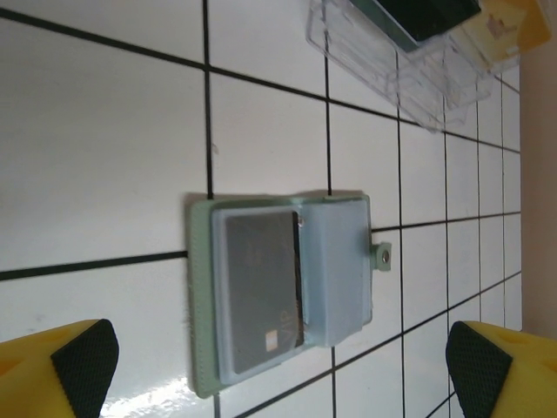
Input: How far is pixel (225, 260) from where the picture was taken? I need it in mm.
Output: 182
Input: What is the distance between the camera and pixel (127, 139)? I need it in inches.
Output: 6.3
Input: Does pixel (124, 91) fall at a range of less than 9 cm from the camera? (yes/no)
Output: No.
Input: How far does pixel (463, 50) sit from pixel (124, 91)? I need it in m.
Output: 0.294
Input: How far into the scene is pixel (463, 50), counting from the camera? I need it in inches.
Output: 12.1
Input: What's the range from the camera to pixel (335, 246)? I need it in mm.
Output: 239
